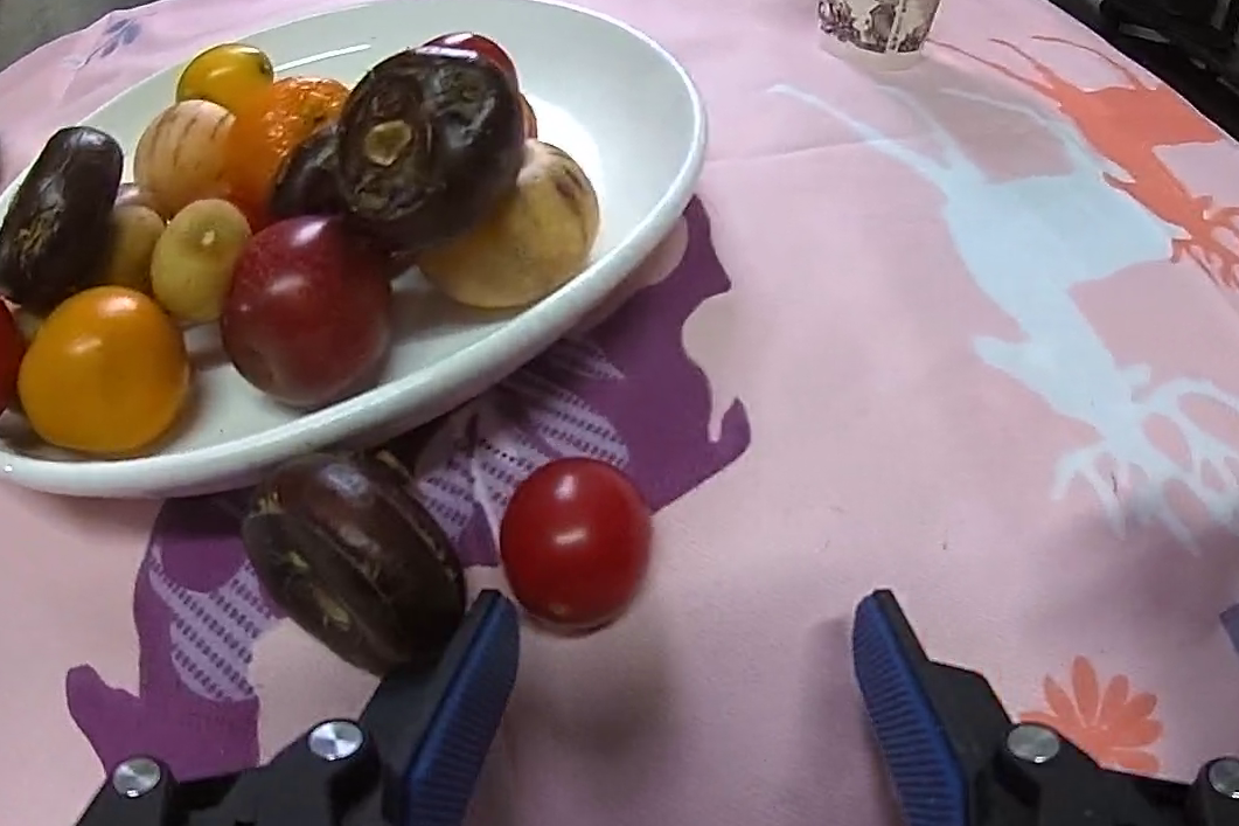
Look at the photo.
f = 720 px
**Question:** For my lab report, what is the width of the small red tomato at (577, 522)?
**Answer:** My estimate is 2.7 cm.

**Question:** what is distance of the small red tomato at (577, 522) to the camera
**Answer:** I'd say 11.8 cm.

